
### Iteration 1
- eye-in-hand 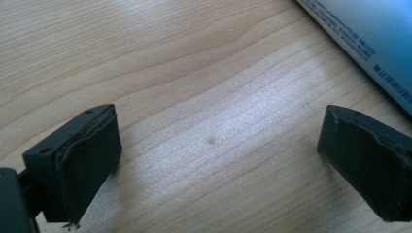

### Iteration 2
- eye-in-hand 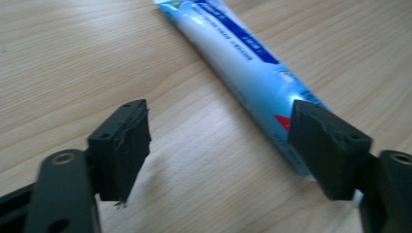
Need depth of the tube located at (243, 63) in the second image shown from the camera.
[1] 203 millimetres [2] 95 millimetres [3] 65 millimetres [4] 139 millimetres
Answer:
[4]

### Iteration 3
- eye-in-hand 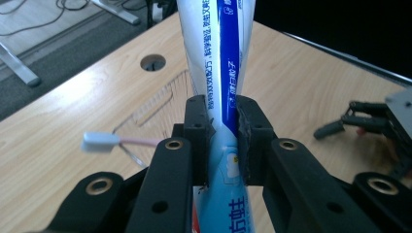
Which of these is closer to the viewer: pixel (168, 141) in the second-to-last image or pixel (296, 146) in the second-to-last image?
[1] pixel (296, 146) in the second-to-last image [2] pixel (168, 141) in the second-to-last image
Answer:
[1]

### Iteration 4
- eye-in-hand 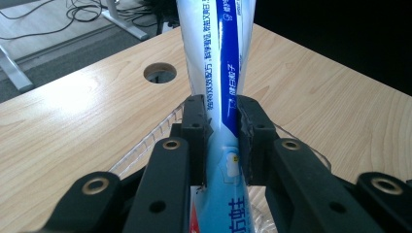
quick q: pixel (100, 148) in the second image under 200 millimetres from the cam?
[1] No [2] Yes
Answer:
[2]
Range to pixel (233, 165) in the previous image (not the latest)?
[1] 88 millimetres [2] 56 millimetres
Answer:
[1]
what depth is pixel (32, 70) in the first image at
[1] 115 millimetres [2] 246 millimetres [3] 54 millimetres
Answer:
[1]
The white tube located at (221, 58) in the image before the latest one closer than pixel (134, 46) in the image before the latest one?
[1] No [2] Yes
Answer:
[2]
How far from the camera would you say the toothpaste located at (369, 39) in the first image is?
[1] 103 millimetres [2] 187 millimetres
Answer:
[1]
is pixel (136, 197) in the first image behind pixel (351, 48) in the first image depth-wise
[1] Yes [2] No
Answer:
[2]
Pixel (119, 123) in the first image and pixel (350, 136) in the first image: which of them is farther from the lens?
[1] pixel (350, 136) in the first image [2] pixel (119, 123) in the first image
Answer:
[2]
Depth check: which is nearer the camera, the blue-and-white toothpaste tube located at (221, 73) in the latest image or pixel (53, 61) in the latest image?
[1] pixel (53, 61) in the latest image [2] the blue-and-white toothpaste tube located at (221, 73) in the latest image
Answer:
[2]
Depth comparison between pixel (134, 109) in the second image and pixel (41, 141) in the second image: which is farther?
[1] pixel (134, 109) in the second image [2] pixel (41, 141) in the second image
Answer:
[2]
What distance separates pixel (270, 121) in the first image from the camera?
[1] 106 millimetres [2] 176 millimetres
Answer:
[1]
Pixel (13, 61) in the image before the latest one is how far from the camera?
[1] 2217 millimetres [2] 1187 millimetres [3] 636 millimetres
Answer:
[2]
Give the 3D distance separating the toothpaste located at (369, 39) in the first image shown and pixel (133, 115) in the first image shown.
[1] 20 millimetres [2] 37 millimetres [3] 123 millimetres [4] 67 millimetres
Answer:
[3]
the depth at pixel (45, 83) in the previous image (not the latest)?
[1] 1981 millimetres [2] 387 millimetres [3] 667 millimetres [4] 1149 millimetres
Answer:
[4]
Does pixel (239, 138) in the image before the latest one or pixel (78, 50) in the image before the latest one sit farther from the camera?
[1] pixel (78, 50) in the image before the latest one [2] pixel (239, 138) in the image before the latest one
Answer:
[1]
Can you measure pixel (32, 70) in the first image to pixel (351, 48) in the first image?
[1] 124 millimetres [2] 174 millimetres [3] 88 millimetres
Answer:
[2]
